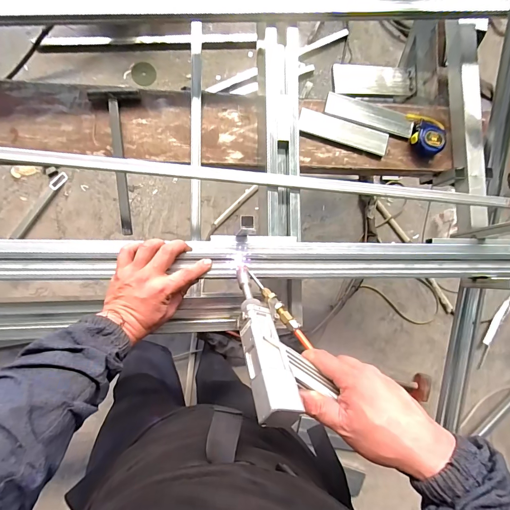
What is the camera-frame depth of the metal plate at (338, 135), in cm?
69.2
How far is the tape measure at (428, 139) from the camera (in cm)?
70.7
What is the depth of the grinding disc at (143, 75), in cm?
131.4
